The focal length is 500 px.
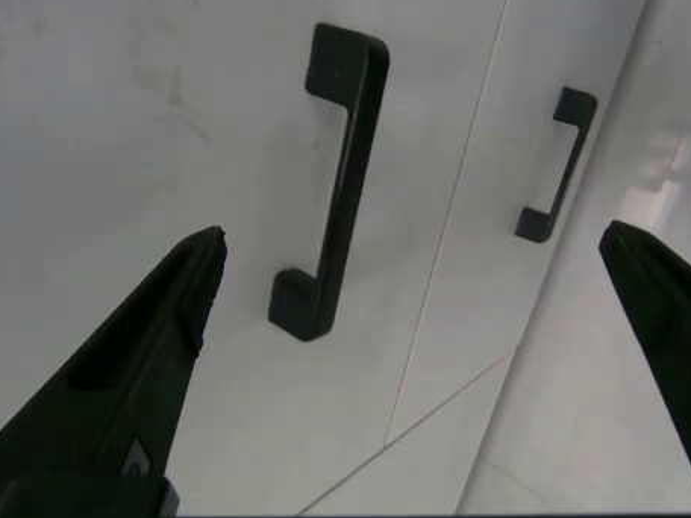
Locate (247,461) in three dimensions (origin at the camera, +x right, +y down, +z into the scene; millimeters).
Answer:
(-40, 84, 207)

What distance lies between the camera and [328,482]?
10.74 inches

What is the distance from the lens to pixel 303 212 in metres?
0.168

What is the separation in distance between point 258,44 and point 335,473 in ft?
0.740

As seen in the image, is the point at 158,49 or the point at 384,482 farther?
the point at 384,482

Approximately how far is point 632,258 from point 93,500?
110 mm

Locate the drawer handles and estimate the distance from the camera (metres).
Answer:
[349,185], 0.156 metres

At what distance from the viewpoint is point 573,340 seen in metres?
0.502

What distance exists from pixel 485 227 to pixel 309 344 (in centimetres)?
15.4

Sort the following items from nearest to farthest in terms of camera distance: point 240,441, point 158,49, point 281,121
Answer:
point 158,49 < point 281,121 < point 240,441

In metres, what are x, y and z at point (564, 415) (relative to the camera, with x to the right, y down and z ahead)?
(0.238, 0.171, 0.522)

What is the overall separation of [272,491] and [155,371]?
17.0 cm

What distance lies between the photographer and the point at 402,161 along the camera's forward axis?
8.23 inches

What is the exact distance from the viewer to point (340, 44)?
141mm

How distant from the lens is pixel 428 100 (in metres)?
0.208

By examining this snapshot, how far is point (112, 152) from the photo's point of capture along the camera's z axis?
0.118m

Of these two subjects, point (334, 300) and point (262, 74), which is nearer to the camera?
point (262, 74)

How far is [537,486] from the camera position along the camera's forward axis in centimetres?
55.8
